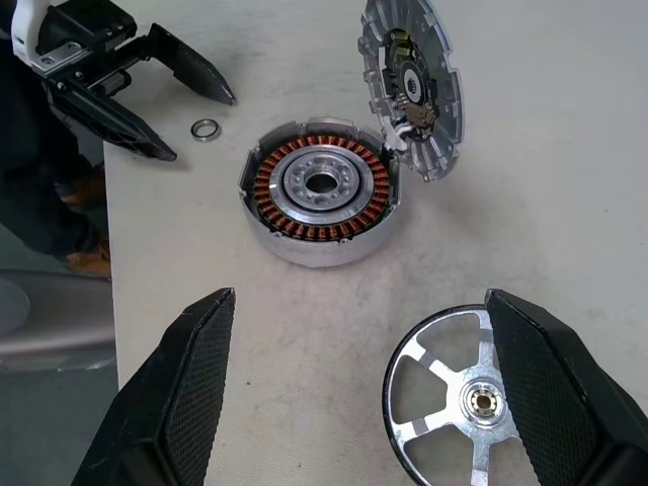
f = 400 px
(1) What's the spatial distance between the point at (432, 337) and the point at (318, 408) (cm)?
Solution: 6.2 centimetres.
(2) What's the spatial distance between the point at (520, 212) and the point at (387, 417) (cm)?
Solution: 14.7 centimetres.
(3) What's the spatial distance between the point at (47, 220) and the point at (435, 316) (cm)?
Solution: 87.8 centimetres.
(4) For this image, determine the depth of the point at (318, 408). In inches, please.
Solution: 7.0 inches.
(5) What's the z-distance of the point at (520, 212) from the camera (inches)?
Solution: 9.3 inches.
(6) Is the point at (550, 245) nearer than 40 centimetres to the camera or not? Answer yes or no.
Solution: Yes.
